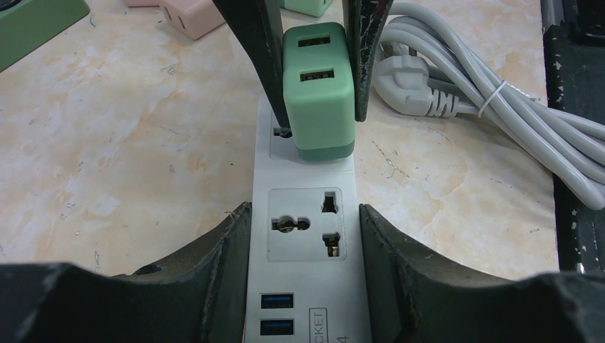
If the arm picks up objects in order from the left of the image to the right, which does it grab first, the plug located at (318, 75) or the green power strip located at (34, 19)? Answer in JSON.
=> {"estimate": "the green power strip"}
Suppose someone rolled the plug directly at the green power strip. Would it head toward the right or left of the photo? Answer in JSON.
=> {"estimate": "left"}
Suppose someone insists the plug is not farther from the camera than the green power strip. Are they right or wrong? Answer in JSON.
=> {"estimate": "right"}
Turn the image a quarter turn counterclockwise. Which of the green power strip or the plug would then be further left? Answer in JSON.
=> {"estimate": "the green power strip"}
